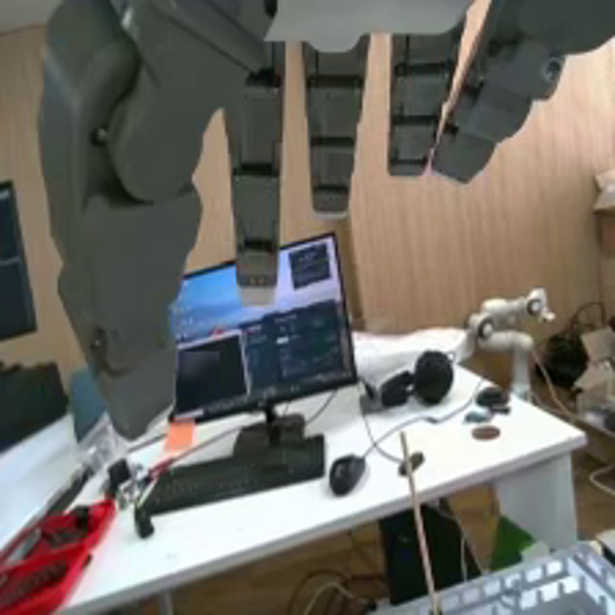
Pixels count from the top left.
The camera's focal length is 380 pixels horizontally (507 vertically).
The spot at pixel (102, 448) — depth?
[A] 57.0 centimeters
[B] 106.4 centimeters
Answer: B
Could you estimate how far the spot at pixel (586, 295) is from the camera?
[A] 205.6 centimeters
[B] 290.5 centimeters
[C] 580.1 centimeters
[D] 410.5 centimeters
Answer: B
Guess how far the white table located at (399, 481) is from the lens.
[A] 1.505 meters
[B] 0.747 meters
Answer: B
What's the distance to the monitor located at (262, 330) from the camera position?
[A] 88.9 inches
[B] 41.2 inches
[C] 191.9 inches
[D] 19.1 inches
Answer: B
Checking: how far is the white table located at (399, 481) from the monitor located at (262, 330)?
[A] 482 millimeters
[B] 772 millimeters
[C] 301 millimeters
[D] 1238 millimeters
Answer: A
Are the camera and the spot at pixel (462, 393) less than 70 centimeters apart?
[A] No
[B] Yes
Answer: A
